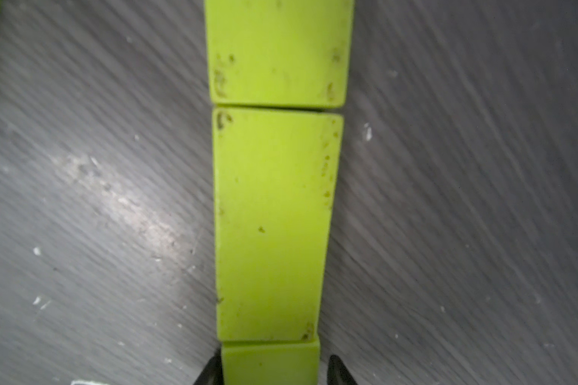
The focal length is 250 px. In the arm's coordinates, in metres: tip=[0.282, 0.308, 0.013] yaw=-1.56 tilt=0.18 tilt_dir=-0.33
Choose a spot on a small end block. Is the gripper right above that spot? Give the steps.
Small end block: pixel (269, 379)
Spot straight below the gripper: (282, 366)
Gap right in the picture ≈ -0.005 m
Gap up in the picture ≈ 0.010 m (measured in the arm's xy plane; from this camera angle, the point appears below the landing spot)
Picture right, in the arm's axes = (cos(yaw), sin(yaw)) = (cos(-1.56), sin(-1.56)) = (0.011, -1.000)
Picture up, in the arm's axes = (-sin(yaw), cos(yaw)) = (1.000, 0.011)
Move = gap right × picture right + gap up × picture up = -0.005 × (0.011, -1.000) + 0.010 × (1.000, 0.011) = (0.010, 0.005) m
Goal = tip + move = (0.282, 0.308) + (0.010, 0.005) = (0.292, 0.313) m
Distance to move = √(0.010² + 0.005²) = 0.011 m
Lined up (within 0.02 m)? 0.011 < 0.02, so yes
